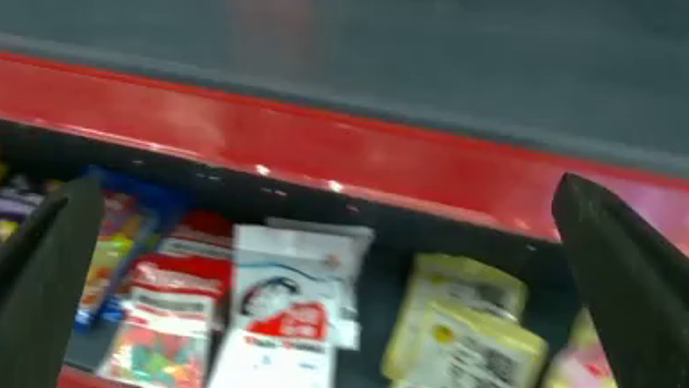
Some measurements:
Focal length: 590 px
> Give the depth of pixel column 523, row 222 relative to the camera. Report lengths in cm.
Approximately 29.3cm.
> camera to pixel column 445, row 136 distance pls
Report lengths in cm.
Approximately 29.2cm.
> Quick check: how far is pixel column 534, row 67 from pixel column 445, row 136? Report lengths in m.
Approximately 0.090m.
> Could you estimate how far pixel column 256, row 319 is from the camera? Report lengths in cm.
Approximately 64.7cm.
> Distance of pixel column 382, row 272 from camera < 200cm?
Yes.
